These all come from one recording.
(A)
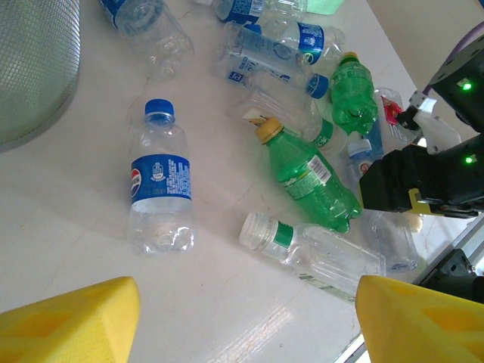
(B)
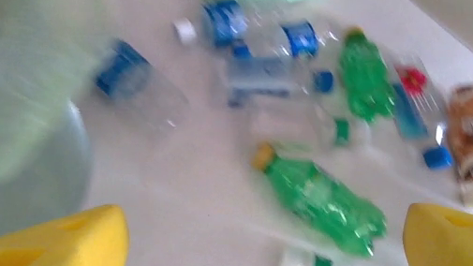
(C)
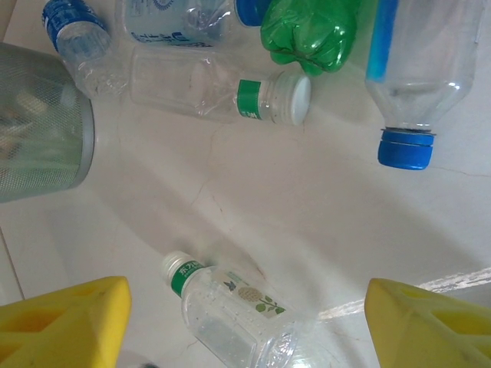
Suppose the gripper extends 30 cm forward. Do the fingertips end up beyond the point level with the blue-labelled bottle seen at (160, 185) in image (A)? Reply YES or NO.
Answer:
YES.
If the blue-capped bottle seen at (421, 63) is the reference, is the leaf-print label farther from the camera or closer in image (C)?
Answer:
Farther.
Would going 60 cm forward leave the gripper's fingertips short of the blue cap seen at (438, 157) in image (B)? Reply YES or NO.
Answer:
NO.
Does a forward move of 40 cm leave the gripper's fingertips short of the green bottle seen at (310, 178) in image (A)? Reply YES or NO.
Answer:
NO.
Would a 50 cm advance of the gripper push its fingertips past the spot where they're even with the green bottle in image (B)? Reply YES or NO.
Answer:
YES.
